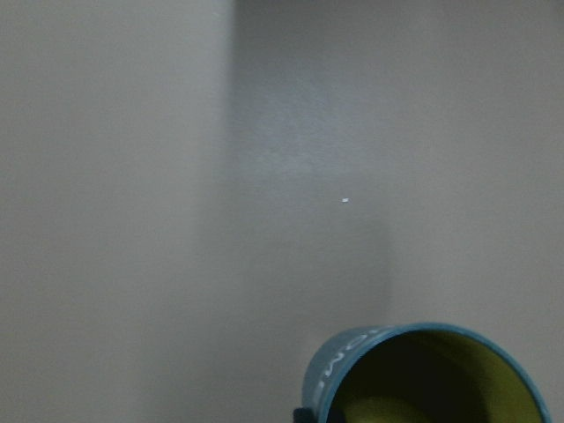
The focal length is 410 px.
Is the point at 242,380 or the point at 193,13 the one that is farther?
the point at 193,13

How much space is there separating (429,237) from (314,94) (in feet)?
0.522

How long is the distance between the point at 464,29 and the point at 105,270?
0.383 meters

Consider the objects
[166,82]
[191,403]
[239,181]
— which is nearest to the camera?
[191,403]

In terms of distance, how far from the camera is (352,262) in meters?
0.329

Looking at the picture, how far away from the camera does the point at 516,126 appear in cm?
35.3

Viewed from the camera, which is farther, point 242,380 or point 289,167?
point 289,167

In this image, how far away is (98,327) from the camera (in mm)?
320

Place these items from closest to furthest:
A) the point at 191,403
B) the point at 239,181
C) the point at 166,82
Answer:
the point at 191,403, the point at 239,181, the point at 166,82

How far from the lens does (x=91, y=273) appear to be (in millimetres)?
331

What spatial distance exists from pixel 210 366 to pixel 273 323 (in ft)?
0.189

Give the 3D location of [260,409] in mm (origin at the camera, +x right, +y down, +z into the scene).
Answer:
(-17, 148, 303)

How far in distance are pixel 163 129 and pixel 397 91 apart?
0.211 metres

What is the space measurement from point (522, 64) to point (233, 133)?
267 mm

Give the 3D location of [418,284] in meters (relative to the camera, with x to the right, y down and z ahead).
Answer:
(0.107, 0.059, 0.323)

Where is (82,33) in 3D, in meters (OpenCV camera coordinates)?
(-0.190, -0.167, 0.385)

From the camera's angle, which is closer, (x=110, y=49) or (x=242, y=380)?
(x=242, y=380)

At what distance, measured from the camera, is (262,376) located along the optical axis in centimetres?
30.9

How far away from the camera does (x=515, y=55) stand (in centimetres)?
36.8

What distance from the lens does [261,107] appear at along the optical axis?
1.193ft

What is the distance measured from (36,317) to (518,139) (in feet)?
1.397

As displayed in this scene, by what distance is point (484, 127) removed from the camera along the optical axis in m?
0.354

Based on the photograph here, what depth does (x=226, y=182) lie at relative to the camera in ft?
1.140
